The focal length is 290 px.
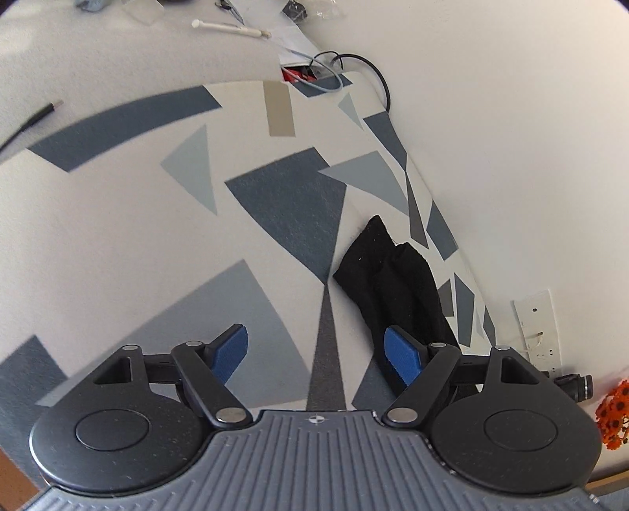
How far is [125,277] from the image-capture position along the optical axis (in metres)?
0.13

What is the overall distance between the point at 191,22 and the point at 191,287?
23.9cm

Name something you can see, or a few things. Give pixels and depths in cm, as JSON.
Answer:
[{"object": "pen", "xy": [231, 28], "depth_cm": 21.6}, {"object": "geometric-patterned cloth", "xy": [274, 204], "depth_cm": 23.1}]

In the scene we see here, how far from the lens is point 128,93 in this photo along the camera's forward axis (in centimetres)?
14.0

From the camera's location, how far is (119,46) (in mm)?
131

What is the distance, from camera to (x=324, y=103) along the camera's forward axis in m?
0.35

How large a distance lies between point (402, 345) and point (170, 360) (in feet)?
0.30

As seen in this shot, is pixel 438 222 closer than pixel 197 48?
No

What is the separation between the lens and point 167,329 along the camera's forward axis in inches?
5.63

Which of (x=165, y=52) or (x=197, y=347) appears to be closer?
(x=197, y=347)

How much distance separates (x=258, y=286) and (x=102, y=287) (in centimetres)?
10.2

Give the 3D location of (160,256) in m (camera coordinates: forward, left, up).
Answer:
(0.152, 0.089, 0.002)

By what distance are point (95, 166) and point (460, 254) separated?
56.3cm

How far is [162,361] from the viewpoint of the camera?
0.09m

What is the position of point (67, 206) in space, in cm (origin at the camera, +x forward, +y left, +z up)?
(11.1, 13.0, 2.8)

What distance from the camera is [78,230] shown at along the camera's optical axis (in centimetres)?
11.5

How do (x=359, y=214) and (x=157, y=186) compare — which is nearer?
(x=157, y=186)

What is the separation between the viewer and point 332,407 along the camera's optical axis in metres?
0.20
